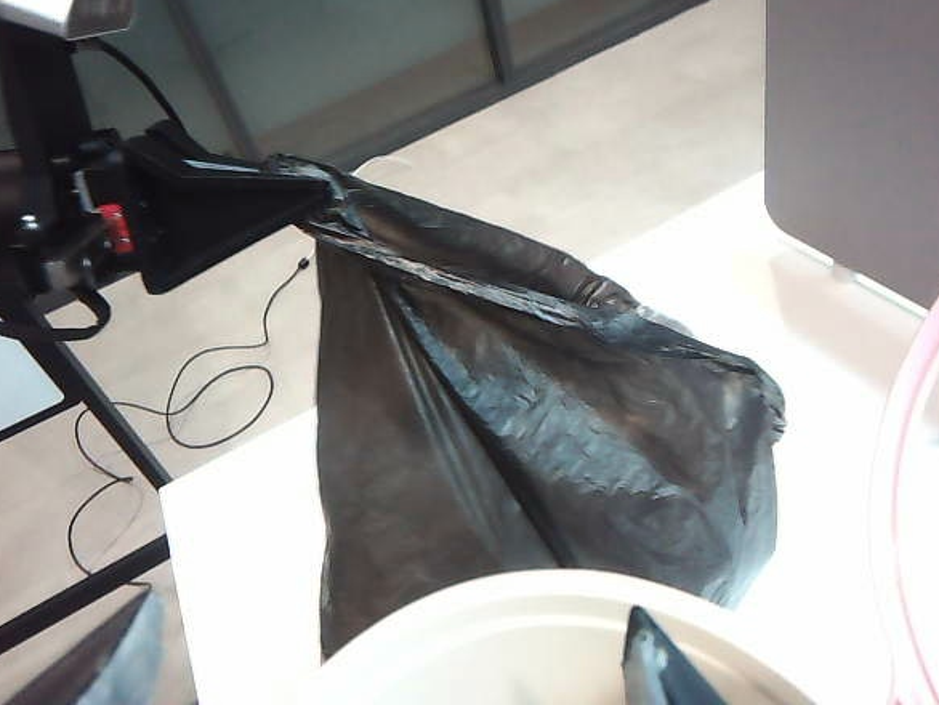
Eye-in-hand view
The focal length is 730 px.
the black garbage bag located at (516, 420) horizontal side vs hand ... right
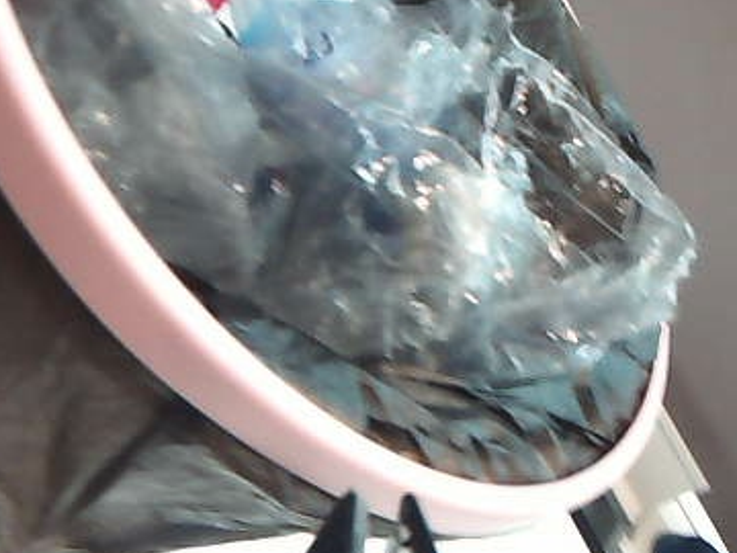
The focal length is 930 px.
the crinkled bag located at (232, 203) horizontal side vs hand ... left
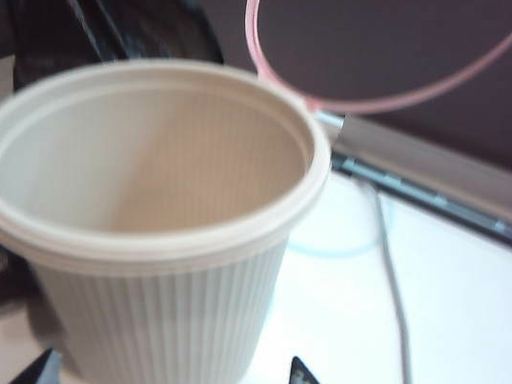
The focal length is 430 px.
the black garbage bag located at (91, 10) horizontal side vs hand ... left
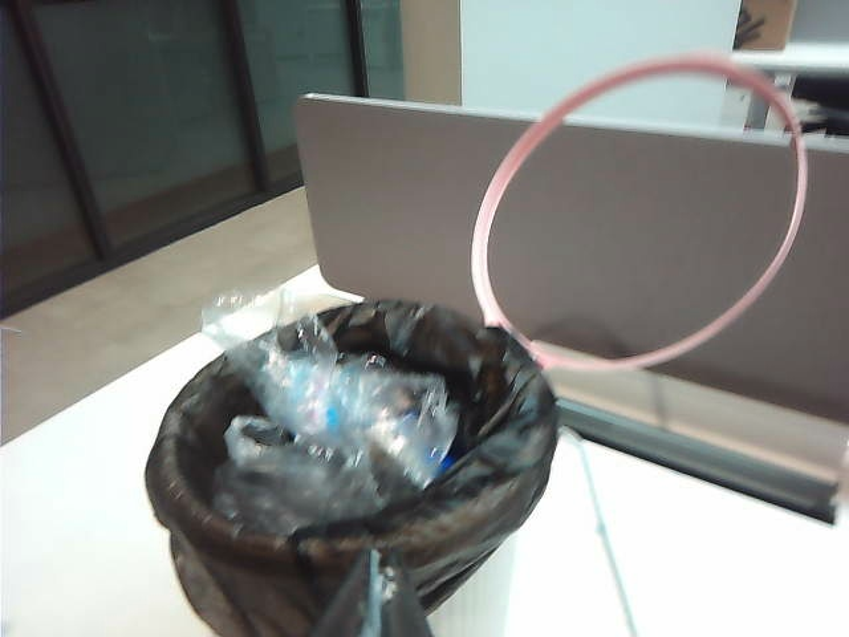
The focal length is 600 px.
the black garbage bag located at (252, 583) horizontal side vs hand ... left
